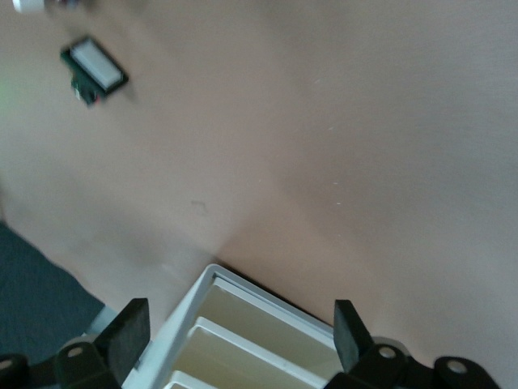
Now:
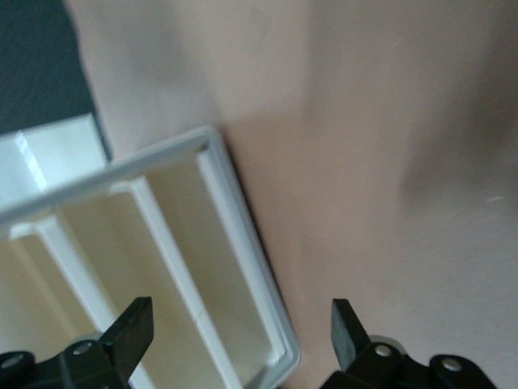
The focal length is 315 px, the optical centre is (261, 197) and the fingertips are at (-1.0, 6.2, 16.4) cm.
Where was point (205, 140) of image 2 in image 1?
[212, 272]
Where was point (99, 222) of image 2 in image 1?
[195, 358]
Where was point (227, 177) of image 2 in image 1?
[237, 281]
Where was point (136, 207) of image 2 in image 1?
[207, 334]
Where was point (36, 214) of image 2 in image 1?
[167, 376]
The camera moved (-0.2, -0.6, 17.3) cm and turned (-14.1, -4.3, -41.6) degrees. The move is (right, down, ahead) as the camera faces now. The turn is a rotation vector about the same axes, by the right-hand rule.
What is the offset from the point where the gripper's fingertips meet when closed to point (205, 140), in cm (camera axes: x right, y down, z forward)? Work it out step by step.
Same point in image 1: (212, 272)
Lens distortion: small
With the camera's turn undone = (212, 272) rotated by (14.1, 4.3, 41.6) degrees = (225, 158)
Shift in x = 225 − 205 = 20 px
Pixels from centre = 225 − 261 = -36 px
Depth = (focal length × move right − pixels from centre × move ahead) / shift = (315 × (-0.2) − (-36) × 17.3) / 20 = (-63 − (-622.8)) / 20 = 559.8 / 20 = 28.0 cm
Right of the camera = (x − centre x) × depth / focal length = (205 − 261) × 28.0 / 315 = -5.0 cm
Down from the camera = (y − centre y) × depth / focal length = (140 − 197) × 28.0 / 315 = -5.1 cm
Offset = (right, down, depth) − fingertips = (-5.0, -5.1, 28.0) − (-1.0, 6.2, 16.4) = (-4.0, -11.3, 11.6) cm
If I closed now, would that point be between the fingertips? no
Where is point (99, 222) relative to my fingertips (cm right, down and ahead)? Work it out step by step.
Same point in image 1: (195, 358)
Lens distortion: small
With the camera's turn undone = (195, 358) rotated by (14.1, 4.3, 41.6) degrees = (164, 206)
Shift in x = 164 − 99 = 65 px
Pixels from centre = 164 − 261 = -97 px
Depth = (focal length × move right − pixels from centre × move ahead) / shift = (315 × (-0.2) − (-97) × 17.3) / 65 = (-63 − (-1678.1)) / 65 = 1615.1 / 65 = 24.8 cm
Right of the camera = (x − centre x) × depth / focal length = (99 − 261) × 24.8 / 315 = -12.8 cm
Down from the camera = (y − centre y) × depth / focal length = (222 − 197) × 24.8 / 315 = 2.0 cm
Offset = (right, down, depth) − fingertips = (-12.8, 2.0, 24.8) − (-1.0, 6.2, 16.4) = (-11.8, -4.2, 8.4) cm
If I closed now, would that point be between the fingertips? no
